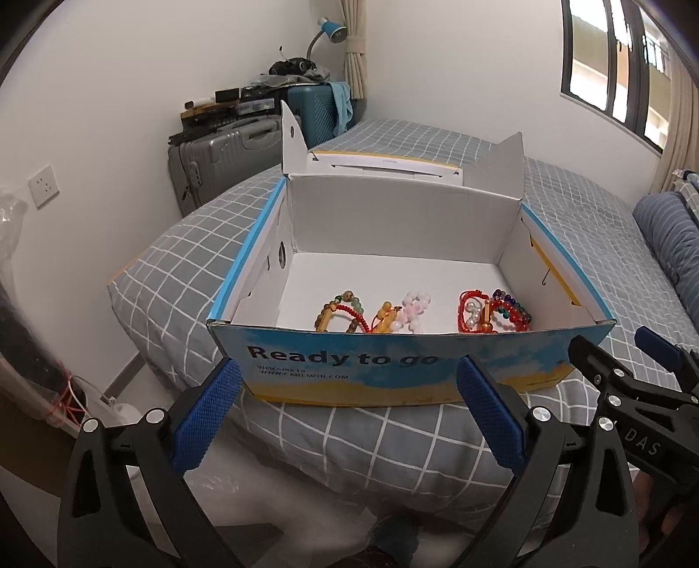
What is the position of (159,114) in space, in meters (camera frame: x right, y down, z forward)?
(-0.589, -0.538, 0.553)

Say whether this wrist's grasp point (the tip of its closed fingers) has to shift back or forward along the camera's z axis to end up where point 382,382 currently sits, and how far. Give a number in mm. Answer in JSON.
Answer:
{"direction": "forward", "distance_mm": 55}

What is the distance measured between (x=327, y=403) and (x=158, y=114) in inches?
36.22

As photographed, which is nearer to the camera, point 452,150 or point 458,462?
point 458,462

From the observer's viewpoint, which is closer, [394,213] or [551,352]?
[551,352]

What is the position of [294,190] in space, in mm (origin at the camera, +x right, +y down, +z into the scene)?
(-66, -120, 317)

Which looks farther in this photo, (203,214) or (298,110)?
(298,110)

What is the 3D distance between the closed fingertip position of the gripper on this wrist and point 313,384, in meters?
0.076

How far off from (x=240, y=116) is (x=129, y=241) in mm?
552

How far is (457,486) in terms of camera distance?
0.587ft

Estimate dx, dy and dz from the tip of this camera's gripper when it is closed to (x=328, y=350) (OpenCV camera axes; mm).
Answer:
(-11, 3, 26)

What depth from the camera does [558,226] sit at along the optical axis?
55.4 cm

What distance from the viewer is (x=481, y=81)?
847mm

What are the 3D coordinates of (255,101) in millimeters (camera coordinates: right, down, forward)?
(-314, -636, 721)

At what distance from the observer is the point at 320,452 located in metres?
0.220

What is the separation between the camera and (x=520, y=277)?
32.1 centimetres

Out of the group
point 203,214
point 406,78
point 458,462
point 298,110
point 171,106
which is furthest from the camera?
point 406,78

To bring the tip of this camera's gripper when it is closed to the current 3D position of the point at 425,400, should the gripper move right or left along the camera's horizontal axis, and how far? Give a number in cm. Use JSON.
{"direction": "right", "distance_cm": 6.9}

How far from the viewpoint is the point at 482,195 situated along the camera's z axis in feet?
1.018

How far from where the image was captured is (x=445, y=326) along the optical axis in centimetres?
29.2

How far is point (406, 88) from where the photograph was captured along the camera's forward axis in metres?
1.024

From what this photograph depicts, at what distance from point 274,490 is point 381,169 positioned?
0.891m

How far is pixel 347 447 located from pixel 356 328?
126 mm

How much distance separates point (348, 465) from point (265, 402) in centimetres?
10.0

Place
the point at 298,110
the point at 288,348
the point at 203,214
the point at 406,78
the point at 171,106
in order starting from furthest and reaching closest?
the point at 406,78 → the point at 298,110 → the point at 171,106 → the point at 203,214 → the point at 288,348

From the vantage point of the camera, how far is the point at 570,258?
0.713 ft

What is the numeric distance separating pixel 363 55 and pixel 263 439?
1.432 meters
